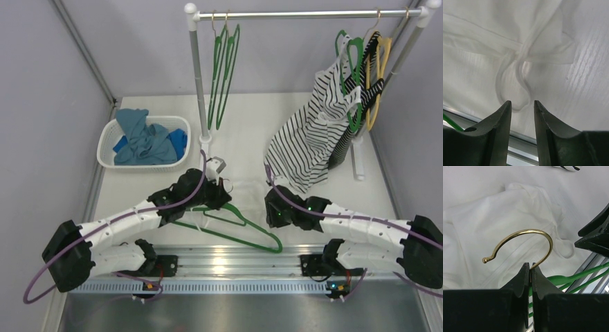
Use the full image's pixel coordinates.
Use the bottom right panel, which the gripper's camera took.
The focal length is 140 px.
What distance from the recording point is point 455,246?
0.199 meters

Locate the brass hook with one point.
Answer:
(524, 232)

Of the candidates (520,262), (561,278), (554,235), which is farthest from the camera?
(554,235)

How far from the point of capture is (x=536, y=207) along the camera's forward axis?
256 millimetres

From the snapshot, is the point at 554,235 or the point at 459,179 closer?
the point at 459,179

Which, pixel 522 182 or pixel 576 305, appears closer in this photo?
pixel 576 305

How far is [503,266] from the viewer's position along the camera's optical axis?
0.238 metres

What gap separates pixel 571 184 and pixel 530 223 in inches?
6.66

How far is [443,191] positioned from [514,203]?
117 mm

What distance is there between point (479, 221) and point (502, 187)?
3.75 inches

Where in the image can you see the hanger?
(583, 274)

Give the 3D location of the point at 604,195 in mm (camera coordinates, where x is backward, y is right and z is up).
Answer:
(-366, 217, 148)

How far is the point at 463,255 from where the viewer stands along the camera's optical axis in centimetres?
20.6

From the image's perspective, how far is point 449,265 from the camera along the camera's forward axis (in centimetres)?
19.3

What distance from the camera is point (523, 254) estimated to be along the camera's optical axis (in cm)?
25.3

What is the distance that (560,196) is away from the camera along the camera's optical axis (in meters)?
0.310

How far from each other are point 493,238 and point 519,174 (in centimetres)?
14.9

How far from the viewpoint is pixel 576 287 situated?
12.16 inches

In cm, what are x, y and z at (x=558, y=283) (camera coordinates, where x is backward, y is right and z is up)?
(-16.4, 4.0, -4.2)
